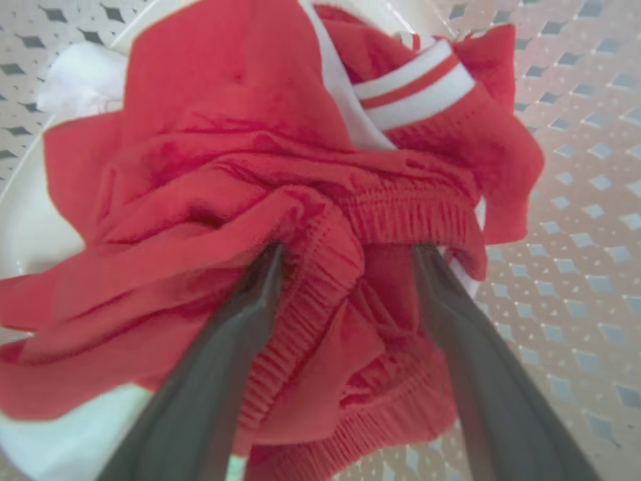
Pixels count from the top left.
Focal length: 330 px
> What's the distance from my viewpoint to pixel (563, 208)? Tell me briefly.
The distance from the camera to pixel (563, 208) is 14.4 cm.
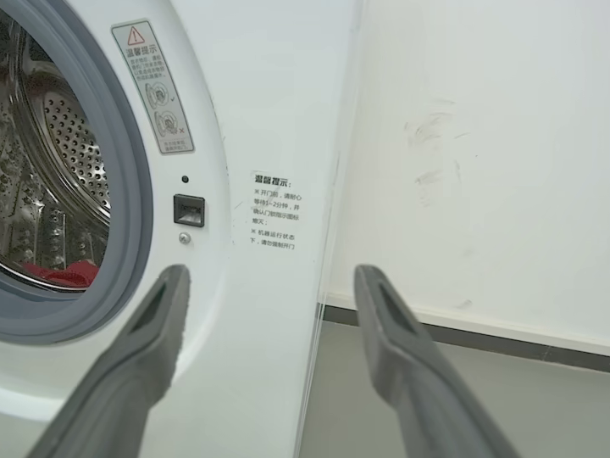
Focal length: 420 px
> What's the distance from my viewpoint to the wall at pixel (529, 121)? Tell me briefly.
The distance from the camera to the wall at pixel (529, 121) is 79.6 cm.
